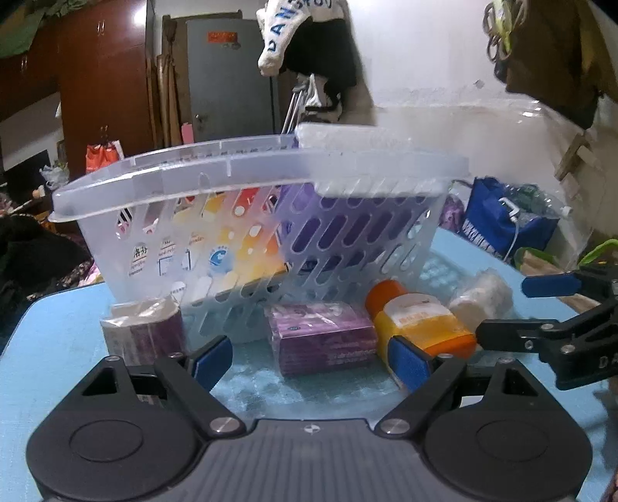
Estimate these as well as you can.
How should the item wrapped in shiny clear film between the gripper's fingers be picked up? Grip its sides gently, without crushing it.
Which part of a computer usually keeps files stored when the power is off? The hard drive or SSD.
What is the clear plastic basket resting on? The basket is on the light blue table.
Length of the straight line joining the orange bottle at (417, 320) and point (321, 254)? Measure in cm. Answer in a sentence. I get 7.2cm.
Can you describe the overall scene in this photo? A black gripper with blue pads reaches over a light blue table in a cluttered room. A clear plastic basket sits on the table with small packages and an orange bottle in front of it. Behind are a grey metal cabinet, dark wooden furniture and clothes hanging by a white wall.
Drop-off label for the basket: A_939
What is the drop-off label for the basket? A_939
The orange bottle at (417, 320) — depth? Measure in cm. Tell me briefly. 15.9cm.
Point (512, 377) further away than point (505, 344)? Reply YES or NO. NO
